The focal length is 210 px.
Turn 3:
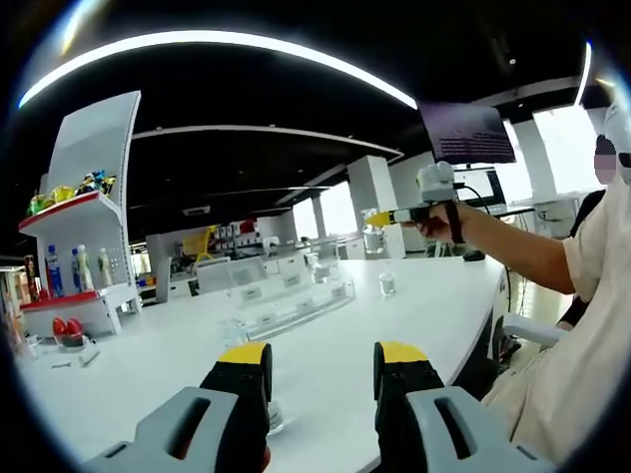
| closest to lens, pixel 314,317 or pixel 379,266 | pixel 314,317 |
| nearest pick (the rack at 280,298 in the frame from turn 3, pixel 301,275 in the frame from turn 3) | rack at 280,298 in the frame from turn 3 |
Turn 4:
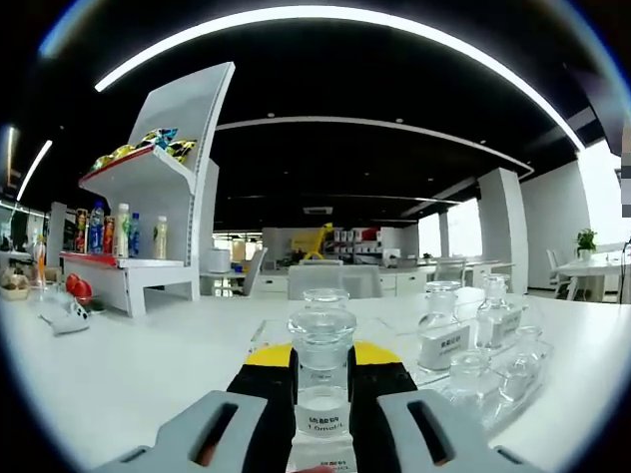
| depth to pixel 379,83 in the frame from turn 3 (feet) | 6.3 |
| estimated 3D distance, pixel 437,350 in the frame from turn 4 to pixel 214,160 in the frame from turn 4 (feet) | 13.7 |
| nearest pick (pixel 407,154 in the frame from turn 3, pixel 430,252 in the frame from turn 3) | pixel 430,252 in the frame from turn 3 |
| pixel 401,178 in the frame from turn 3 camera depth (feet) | 17.2 |
